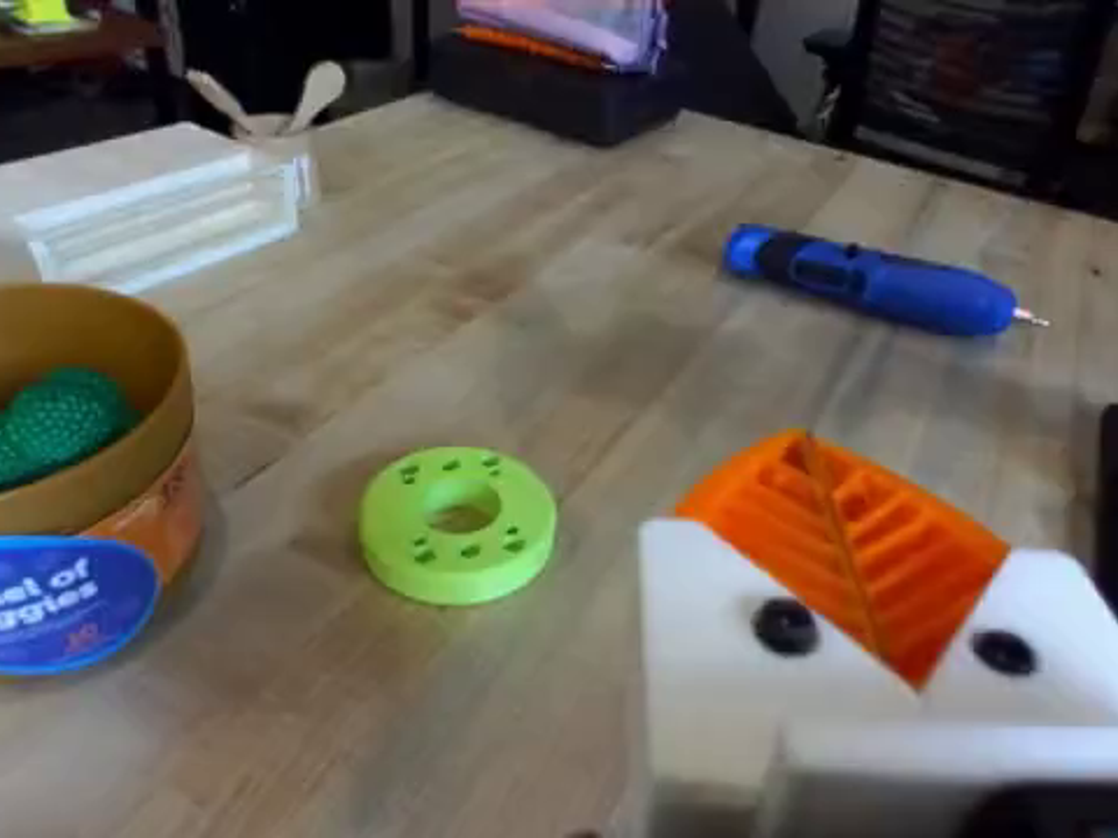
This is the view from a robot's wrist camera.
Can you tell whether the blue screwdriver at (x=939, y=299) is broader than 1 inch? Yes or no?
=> yes
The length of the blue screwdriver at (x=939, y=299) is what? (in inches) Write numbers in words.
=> ten inches
